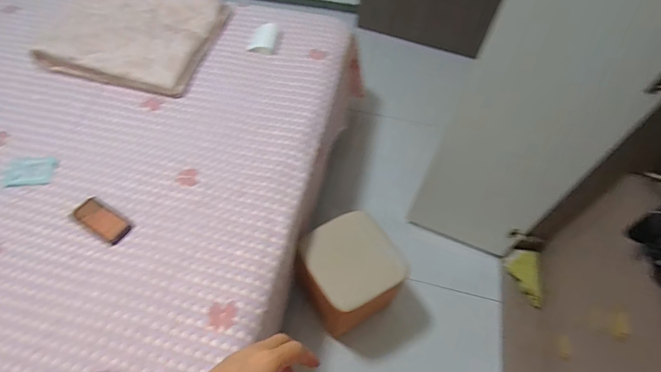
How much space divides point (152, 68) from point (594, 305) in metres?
1.494

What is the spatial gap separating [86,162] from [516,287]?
1.453 meters

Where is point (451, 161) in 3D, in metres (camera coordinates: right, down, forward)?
(0.443, -0.090, 1.473)

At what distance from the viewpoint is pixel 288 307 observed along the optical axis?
4.157 feet

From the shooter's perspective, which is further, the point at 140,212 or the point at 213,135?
the point at 213,135

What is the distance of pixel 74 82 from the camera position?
123.2 cm

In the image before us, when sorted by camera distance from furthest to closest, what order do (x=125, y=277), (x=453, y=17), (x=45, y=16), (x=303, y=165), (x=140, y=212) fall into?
(x=453, y=17) → (x=45, y=16) → (x=303, y=165) → (x=140, y=212) → (x=125, y=277)

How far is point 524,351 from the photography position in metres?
1.251

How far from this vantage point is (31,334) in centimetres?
82.3

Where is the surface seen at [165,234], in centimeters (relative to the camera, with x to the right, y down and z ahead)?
(-44.4, 12.9, 99.9)

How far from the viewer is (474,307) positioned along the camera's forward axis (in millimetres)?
1427

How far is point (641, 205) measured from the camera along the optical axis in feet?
3.414

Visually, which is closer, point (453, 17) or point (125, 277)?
point (125, 277)

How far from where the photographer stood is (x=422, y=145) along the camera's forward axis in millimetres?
2028

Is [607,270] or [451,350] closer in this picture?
[607,270]

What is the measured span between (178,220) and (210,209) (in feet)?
0.300

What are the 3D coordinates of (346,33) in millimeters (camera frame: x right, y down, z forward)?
(56, -580, 1494)

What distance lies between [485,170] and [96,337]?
4.235 feet

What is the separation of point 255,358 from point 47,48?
1.400 m

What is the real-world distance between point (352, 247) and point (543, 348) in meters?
0.640

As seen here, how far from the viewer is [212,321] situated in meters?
0.863

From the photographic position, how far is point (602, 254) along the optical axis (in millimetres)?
1105

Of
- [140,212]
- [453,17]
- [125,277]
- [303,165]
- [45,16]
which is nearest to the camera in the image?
[125,277]
